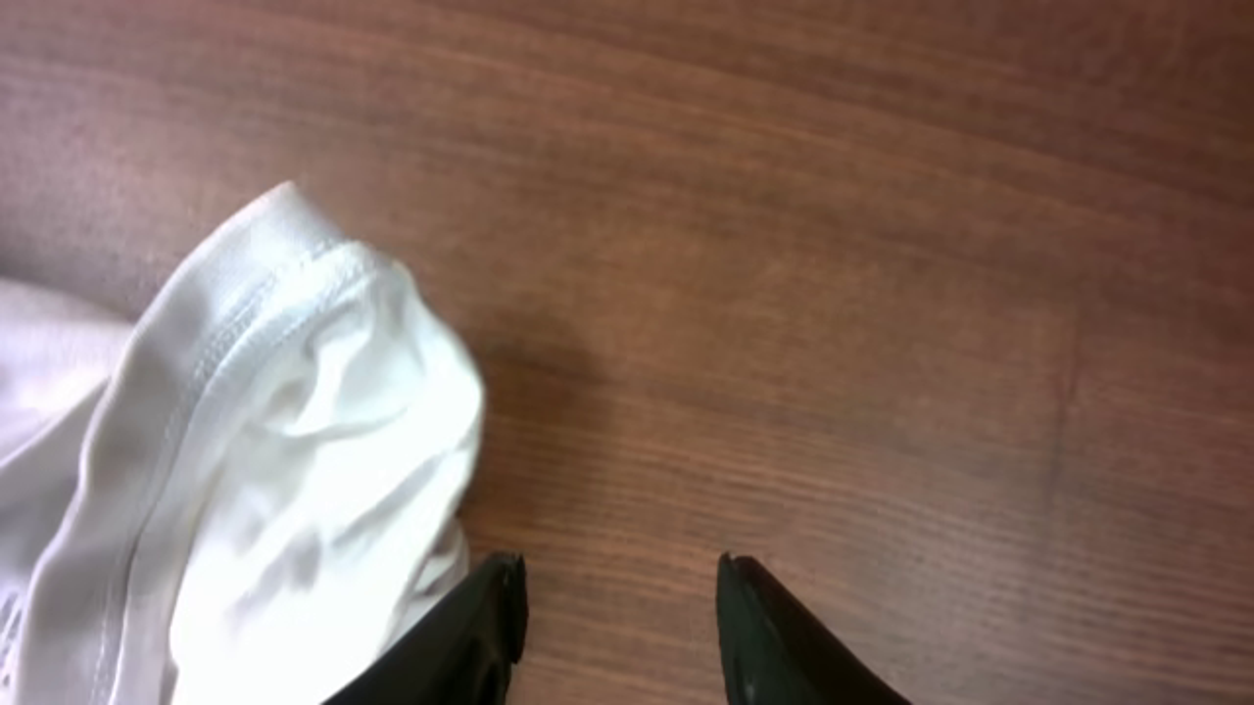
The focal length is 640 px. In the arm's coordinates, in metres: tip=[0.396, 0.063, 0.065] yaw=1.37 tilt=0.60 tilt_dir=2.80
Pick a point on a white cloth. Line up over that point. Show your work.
White cloth: pixel (255, 549)
Spot straight below the gripper: (595, 527)
Error right in the image ≈ -0.075 m
Error up in the image ≈ -0.001 m
Image right, in the arm's axes = (cos(yaw), sin(yaw)) = (cos(1.37), sin(1.37)) = (0.199, 0.980)
Image up, in the arm's axes = (-sin(yaw), cos(yaw)) = (-0.980, 0.199)
Move = error right × image right + error up × image up = -0.075 × (0.199, 0.980) + (-0.001) × (-0.980, 0.199) = (-0.014, -0.074) m
Target = tip + move = (0.396, 0.063) + (-0.014, -0.074) = (0.382, -0.011) m
Length of the move = √((-0.014)² + (-0.074)²) = 0.075 m
Lined up to begin with (within 0.02 m)? 0.075 ≥ 0.02, so no
